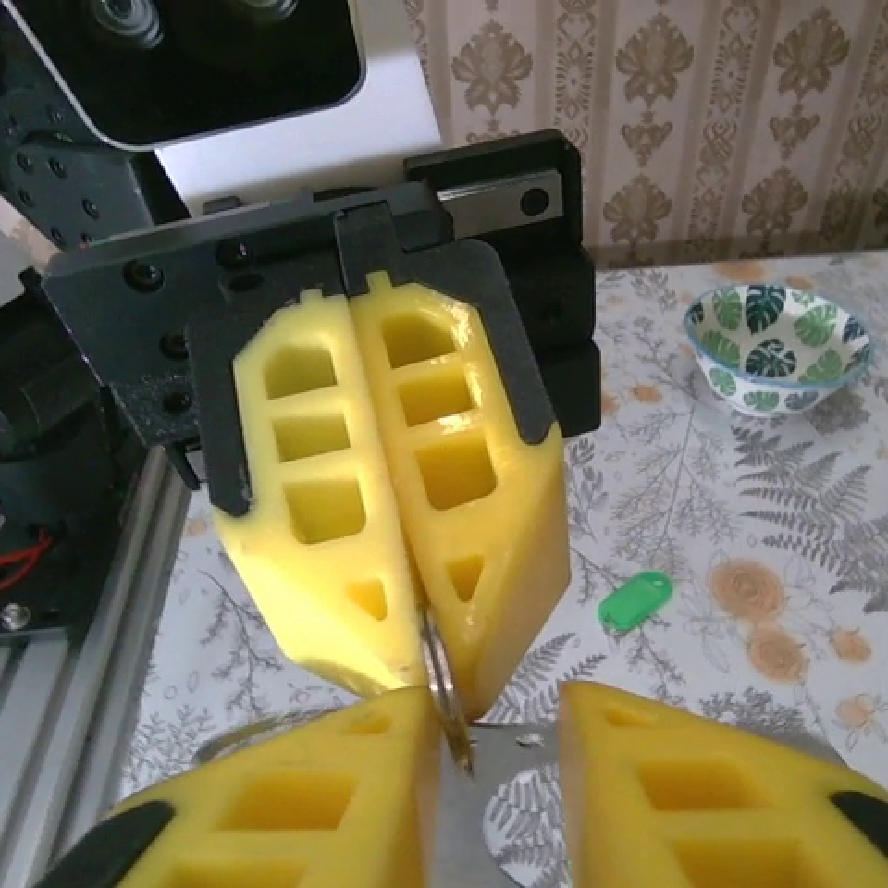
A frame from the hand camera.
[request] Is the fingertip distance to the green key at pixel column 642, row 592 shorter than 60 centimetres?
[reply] Yes.
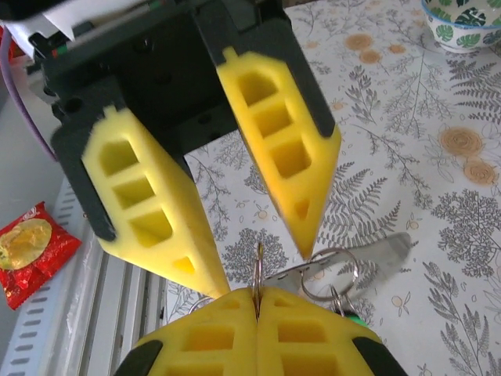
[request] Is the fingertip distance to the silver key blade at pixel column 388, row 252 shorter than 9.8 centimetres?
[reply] No.
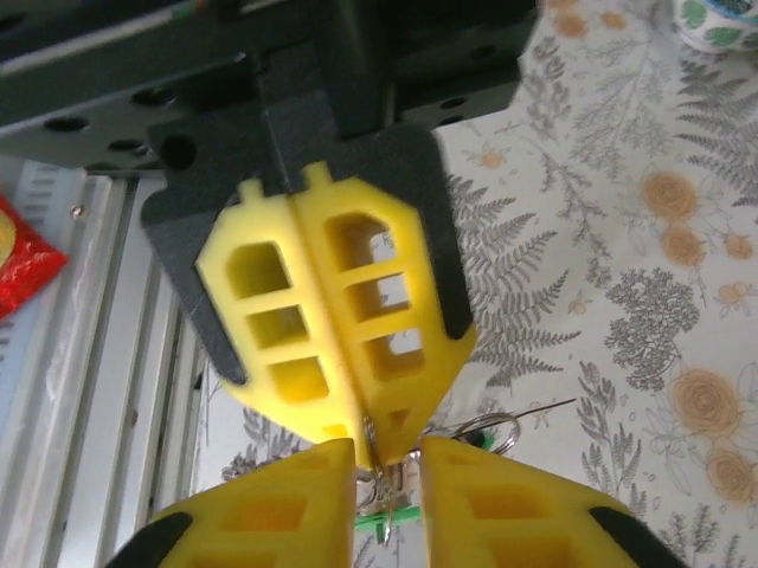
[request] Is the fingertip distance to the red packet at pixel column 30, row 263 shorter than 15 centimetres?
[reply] No.
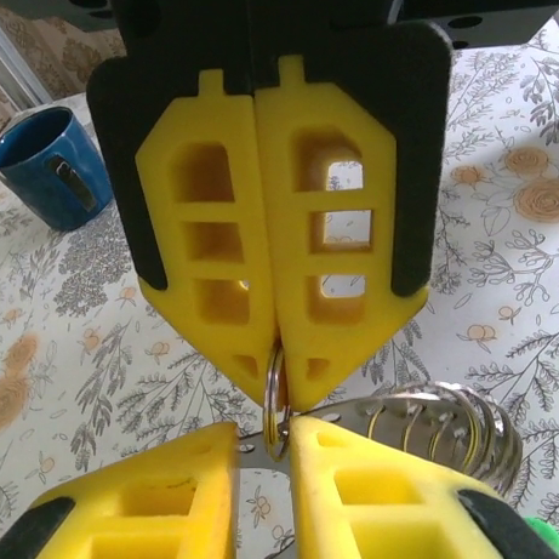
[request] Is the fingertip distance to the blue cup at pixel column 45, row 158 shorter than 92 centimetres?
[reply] Yes.
